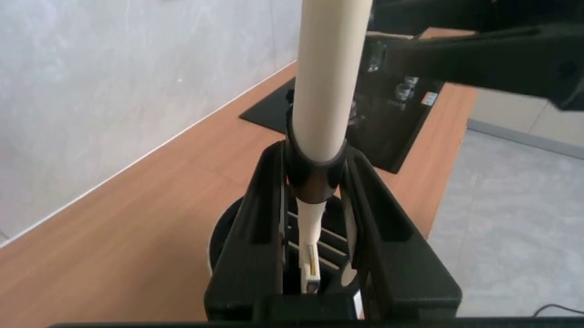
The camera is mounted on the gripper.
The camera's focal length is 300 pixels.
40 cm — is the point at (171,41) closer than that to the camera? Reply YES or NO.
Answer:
NO.
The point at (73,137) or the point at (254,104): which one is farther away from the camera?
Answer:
point at (254,104)
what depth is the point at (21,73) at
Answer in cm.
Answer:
44.9
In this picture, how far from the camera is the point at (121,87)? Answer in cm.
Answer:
59.3
